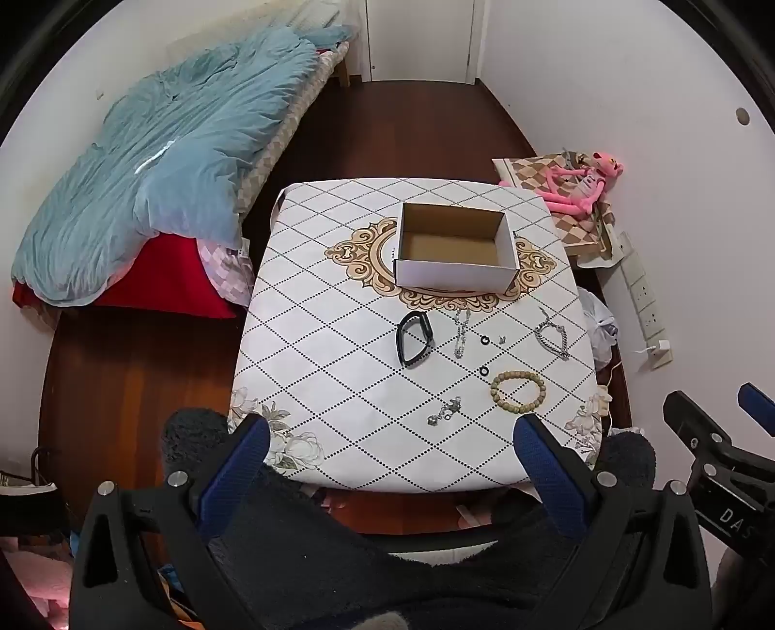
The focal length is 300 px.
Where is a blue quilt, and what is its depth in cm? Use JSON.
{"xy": [165, 165], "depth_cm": 41.2}
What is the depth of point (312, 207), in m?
0.55
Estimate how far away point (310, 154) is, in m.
1.35
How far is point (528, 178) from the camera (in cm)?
89.6
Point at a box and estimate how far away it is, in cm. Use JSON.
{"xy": [450, 248], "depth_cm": 49.5}
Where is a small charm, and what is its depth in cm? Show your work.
Position in the image: (450, 407)
Edges: (431, 425), (460, 397)
Size in pixels = sqrt((460 - 431)^2 + (425 - 397)^2) = 40 px
Actual size ≈ 5.4 cm
Depth = focal length * actual size / size in pixels = 300 * 5.4 / 40 = 40.5 cm
